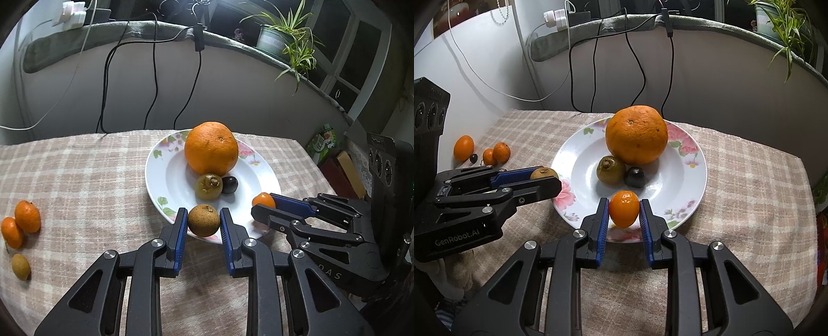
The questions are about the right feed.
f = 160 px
width of the dark round fruit at pixel column 634, row 176 (cm) ... 2.3
width of the green-brown fruit at pixel column 611, row 170 (cm) ... 3.1
range to the brown longan at pixel column 543, row 174 (cm) ... 12.6
closer to camera (the small kumquat at pixel column 624, row 212 vs the dark round fruit at pixel column 634, row 176) ... small kumquat
